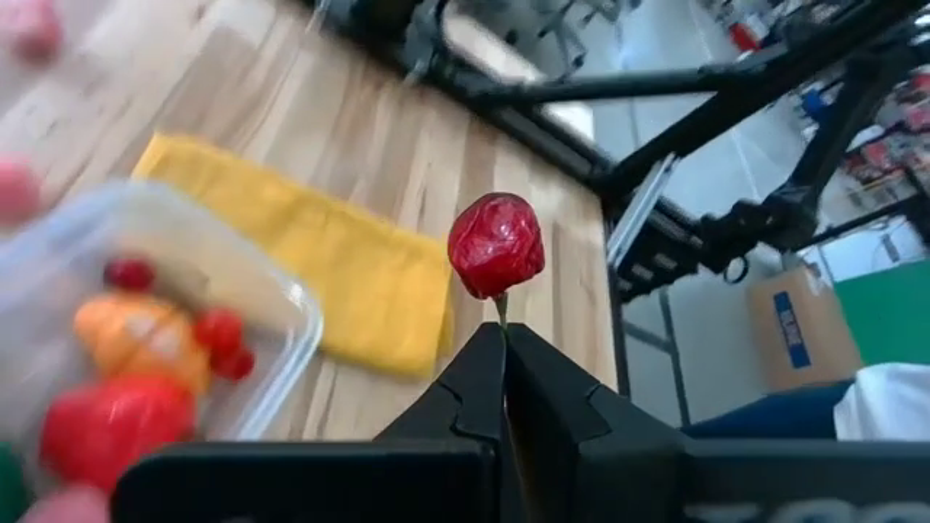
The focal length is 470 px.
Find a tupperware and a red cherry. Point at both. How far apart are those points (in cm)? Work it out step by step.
Tupperware: pixel (134, 217), depth ~ 23.7 cm
Red cherry: pixel (218, 326), depth ~ 26.2 cm
Difference across the image ~ 6.6 cm
Depth difference = 26.2 - 23.7 = 2.5 cm
Total distance = sqrt(difference across the image**2 + depth difference**2) = sqrt(6.6**2 + 2.5**2) = 7.1 cm
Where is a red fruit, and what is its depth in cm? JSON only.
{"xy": [127, 270], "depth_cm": 25.3}
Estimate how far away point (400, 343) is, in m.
0.356
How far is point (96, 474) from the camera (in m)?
0.201
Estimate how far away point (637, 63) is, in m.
3.540
